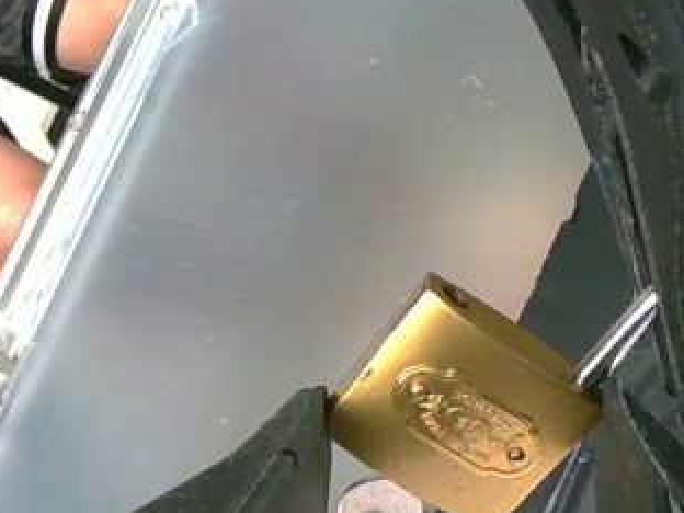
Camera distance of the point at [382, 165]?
roughly 19.9 inches
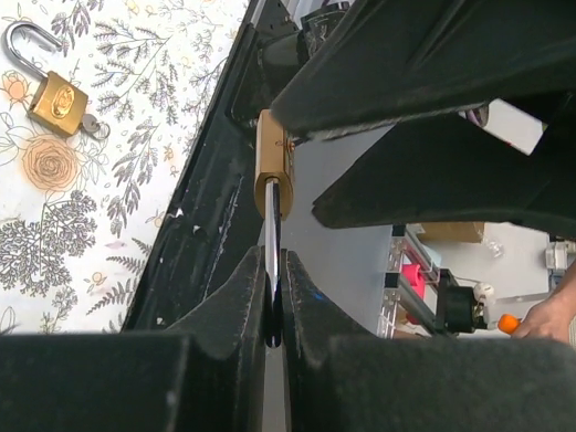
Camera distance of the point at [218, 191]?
roughly 17.6 inches
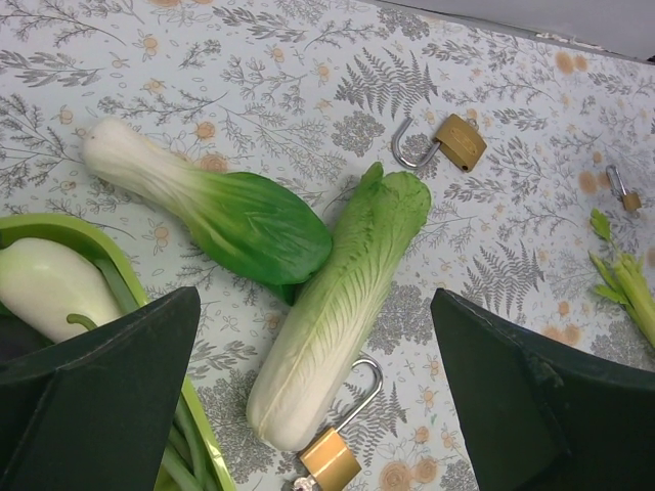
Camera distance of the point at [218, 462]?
roughly 12.2 inches
